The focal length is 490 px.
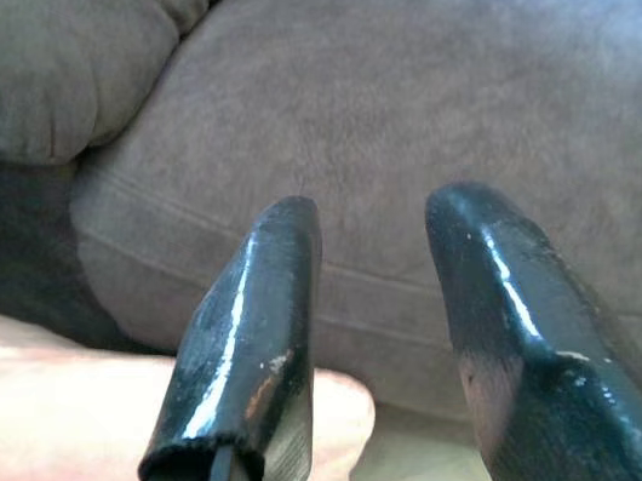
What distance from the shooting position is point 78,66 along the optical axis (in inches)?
9.25

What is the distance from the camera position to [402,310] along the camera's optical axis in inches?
10.81

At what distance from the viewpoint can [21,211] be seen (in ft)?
1.03

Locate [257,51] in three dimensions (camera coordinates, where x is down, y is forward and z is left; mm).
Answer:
(-123, 306, 41)

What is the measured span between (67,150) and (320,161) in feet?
0.44

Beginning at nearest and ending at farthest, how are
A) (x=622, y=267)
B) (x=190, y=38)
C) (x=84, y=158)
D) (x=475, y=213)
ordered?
(x=475, y=213) → (x=622, y=267) → (x=84, y=158) → (x=190, y=38)

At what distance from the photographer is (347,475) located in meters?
0.31

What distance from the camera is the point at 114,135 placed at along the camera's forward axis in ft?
0.90

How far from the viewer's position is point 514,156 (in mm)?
260

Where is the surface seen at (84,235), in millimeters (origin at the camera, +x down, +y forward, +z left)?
(-3, 289, 144)

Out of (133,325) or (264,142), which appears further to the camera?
(133,325)

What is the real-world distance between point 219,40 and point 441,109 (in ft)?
0.52

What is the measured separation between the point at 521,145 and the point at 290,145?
4.99 inches

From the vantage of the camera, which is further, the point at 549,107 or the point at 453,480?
the point at 453,480

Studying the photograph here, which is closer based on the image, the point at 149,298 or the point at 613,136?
the point at 613,136

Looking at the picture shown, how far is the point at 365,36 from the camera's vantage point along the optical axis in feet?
1.00

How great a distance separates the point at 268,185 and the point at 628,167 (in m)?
0.19

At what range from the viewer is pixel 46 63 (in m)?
0.22

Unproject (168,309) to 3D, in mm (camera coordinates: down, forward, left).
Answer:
(44, 310, 98)

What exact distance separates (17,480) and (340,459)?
0.20 meters

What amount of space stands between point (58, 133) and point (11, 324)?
7.50 inches

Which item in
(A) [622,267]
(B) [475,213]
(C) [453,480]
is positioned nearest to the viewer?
(B) [475,213]

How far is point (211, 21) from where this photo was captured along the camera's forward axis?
0.34 metres
